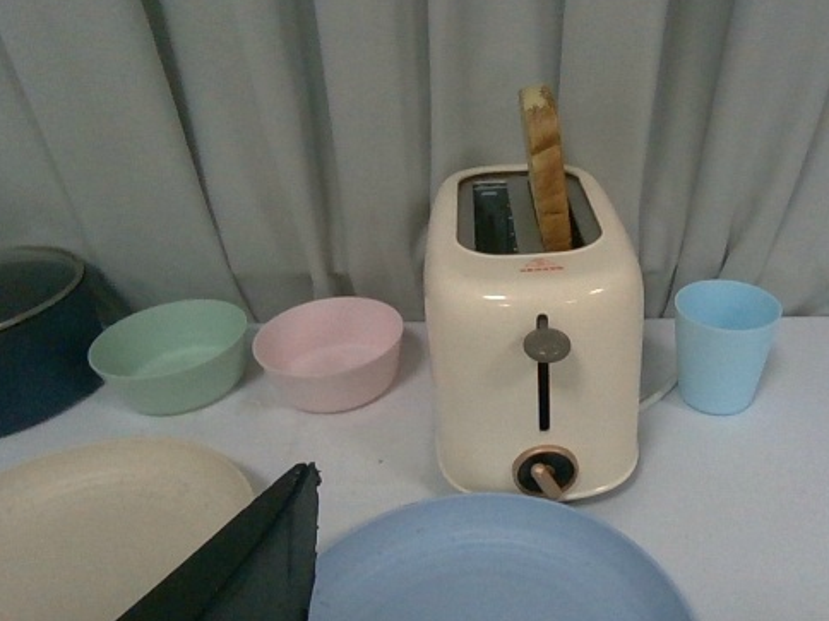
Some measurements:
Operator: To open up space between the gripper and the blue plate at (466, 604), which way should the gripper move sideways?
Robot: right
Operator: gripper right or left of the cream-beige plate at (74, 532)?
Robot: right
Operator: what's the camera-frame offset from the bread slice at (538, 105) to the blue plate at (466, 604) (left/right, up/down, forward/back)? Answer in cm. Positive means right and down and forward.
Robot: [-4.0, 28.3, -3.8]
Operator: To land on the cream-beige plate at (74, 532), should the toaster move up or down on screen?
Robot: down
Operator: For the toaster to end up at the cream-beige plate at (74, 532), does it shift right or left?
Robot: left
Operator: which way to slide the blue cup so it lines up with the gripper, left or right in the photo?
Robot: left
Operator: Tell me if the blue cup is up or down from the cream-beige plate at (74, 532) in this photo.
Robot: up
